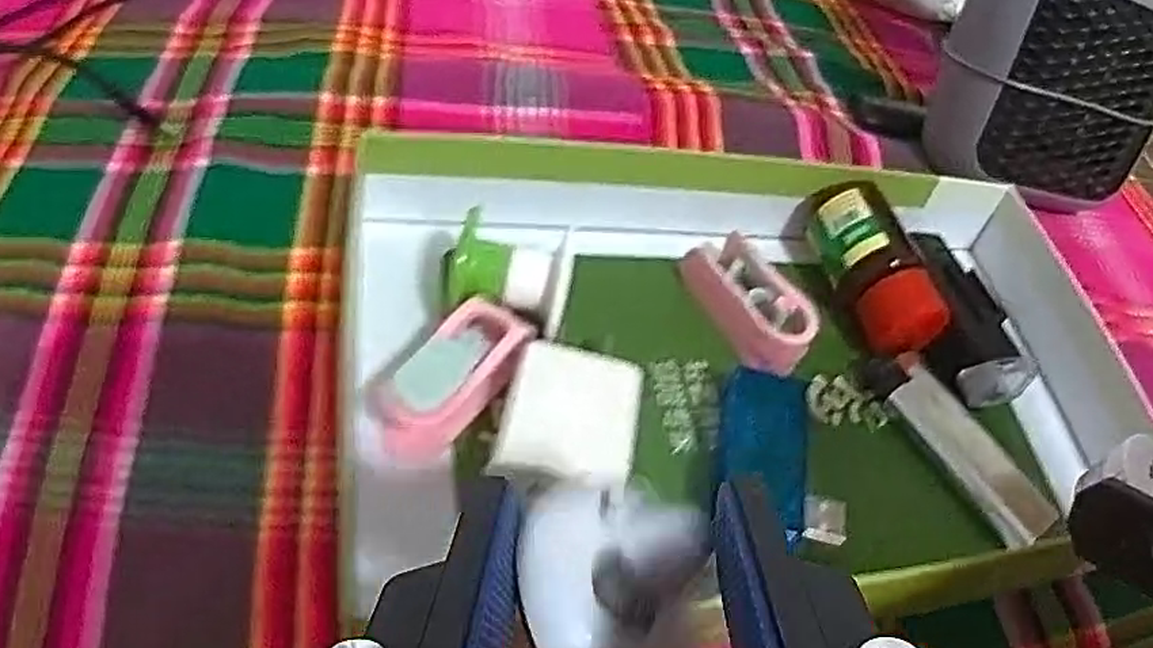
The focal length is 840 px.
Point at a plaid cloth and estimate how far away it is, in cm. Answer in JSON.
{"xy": [37, 479], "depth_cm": 17.1}
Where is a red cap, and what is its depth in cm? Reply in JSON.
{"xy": [902, 313], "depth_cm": 24.9}
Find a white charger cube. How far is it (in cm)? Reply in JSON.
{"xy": [571, 412], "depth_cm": 19.9}
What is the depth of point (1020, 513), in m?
0.220
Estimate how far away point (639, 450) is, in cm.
21.9
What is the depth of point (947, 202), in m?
0.298
